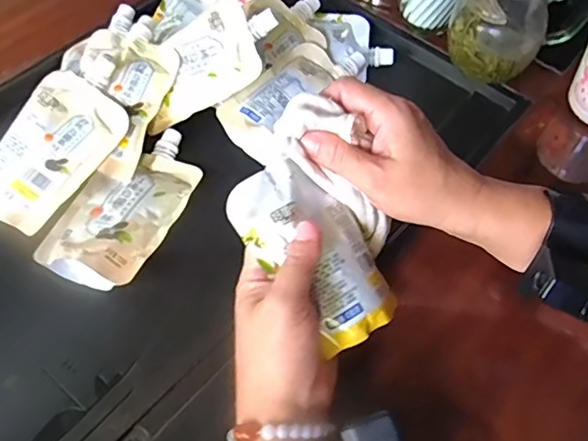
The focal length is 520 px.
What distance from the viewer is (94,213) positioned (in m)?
0.434

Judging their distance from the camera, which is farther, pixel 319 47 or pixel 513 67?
pixel 319 47

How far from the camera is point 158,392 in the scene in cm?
38.6

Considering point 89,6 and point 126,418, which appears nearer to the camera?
point 126,418

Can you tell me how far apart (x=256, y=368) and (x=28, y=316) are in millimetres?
216

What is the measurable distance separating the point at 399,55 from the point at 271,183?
0.276 meters

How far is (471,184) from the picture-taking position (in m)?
0.331

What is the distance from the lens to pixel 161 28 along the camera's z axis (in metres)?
0.529

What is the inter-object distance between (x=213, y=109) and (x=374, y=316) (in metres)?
0.256

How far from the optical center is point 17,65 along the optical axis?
53.6 centimetres

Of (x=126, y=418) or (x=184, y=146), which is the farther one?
(x=184, y=146)

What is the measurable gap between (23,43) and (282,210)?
382 mm

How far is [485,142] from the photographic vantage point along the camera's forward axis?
0.488 m

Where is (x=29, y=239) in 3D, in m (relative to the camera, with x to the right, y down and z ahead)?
(-0.210, 0.015, 0.440)

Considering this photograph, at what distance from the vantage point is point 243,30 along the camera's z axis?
1.515 ft

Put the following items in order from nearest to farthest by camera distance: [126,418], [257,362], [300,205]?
1. [257,362]
2. [300,205]
3. [126,418]

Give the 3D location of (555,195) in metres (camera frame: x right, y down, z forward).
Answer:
(0.175, -0.017, 0.334)

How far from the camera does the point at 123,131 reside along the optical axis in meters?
0.452

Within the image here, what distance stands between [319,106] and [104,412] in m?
0.261

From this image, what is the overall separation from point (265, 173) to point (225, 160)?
12.9 centimetres

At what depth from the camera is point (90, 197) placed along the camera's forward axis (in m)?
0.456

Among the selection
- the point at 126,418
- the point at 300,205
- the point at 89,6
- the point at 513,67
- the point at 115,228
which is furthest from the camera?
the point at 89,6

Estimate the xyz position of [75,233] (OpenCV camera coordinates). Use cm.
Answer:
(-16.8, 1.0, 42.3)
